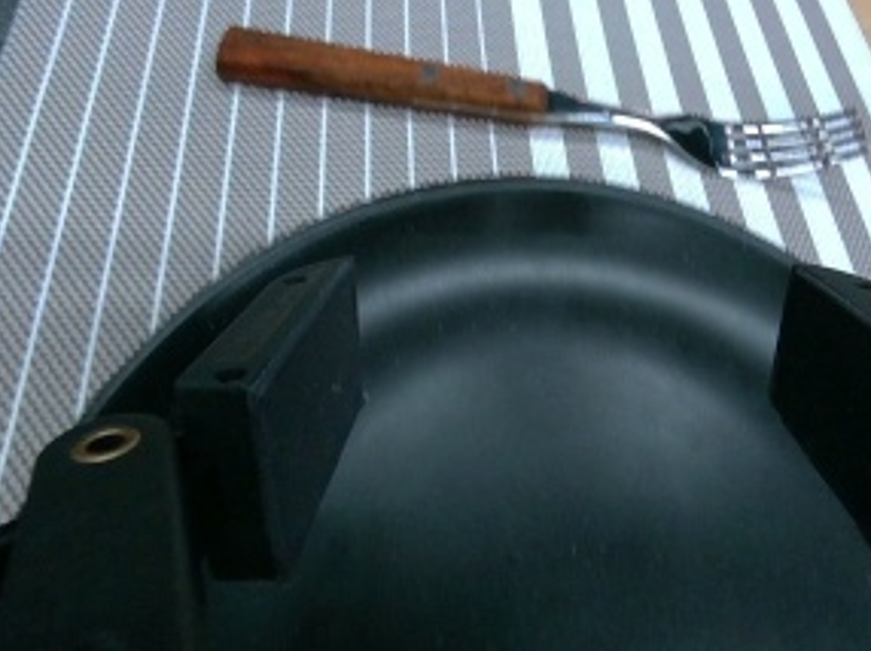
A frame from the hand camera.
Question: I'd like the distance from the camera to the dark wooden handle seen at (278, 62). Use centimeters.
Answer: 19.2 centimeters

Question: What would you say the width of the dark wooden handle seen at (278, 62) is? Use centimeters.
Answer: 1.5 centimeters

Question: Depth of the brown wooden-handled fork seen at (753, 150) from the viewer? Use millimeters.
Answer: 224 millimeters

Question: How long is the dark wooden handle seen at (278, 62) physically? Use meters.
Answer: 0.096 meters

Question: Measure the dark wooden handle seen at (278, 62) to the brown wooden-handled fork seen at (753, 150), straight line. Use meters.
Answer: 0.155 meters

